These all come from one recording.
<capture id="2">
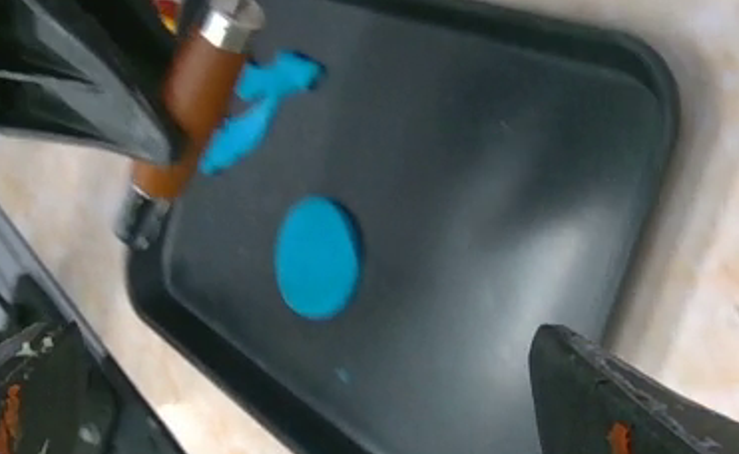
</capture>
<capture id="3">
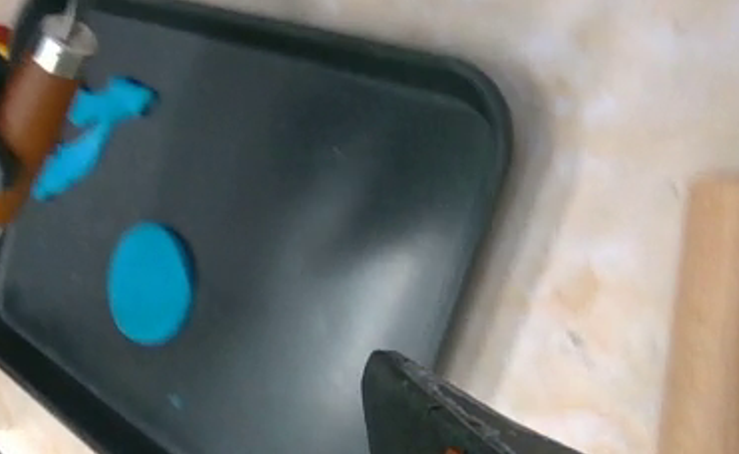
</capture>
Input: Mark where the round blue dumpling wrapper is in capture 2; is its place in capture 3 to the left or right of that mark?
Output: Left
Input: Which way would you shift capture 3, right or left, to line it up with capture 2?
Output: Right
